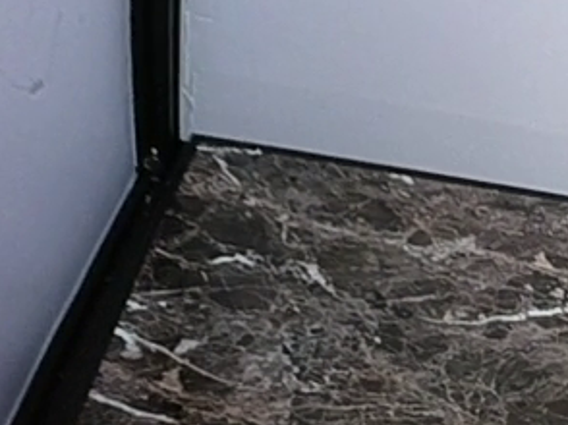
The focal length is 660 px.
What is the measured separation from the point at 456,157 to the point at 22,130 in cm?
32.4

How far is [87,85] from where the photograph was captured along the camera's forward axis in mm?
397

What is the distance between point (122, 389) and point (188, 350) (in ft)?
0.139

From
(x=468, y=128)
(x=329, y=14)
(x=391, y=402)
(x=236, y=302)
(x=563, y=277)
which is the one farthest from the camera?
(x=468, y=128)

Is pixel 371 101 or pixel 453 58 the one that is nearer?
pixel 453 58

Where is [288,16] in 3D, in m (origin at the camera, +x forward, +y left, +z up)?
(0.457, -0.003, 0.139)

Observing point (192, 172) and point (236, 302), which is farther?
point (192, 172)

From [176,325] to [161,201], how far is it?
4.43 inches

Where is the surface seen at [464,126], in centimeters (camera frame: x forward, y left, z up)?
(48.5, -13.6, 6.4)

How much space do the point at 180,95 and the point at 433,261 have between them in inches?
9.34

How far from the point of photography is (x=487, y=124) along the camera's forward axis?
481mm

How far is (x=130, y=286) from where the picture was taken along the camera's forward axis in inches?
14.95

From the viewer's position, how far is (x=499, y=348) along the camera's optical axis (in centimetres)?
36.3

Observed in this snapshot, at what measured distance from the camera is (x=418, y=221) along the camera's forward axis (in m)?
0.445

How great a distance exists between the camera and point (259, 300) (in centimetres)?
37.9

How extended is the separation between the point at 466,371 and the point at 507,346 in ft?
0.110

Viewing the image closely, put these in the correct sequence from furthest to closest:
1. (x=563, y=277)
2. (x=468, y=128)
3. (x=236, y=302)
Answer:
1. (x=468, y=128)
2. (x=563, y=277)
3. (x=236, y=302)

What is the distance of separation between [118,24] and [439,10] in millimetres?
221

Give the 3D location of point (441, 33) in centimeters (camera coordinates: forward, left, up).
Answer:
(44.3, -11.0, 12.5)

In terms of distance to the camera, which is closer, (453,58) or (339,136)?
(453,58)

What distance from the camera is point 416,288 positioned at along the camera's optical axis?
395mm

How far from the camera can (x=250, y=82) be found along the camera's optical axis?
49.5cm

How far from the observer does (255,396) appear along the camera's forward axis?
328 mm
